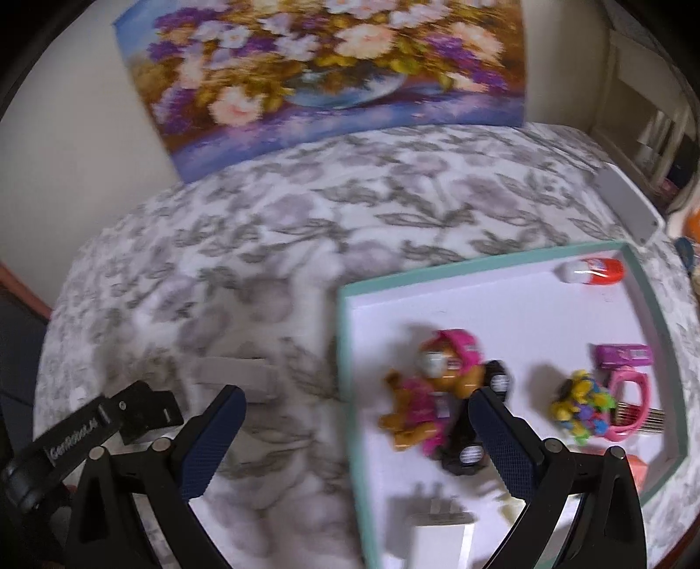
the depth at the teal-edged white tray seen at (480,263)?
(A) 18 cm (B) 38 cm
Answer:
(A) 18 cm
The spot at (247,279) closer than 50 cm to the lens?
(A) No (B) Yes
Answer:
(B) Yes
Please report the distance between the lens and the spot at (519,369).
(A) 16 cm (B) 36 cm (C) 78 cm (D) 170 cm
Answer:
(A) 16 cm
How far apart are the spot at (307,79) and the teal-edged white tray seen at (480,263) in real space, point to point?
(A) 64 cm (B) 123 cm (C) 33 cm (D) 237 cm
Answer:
(C) 33 cm
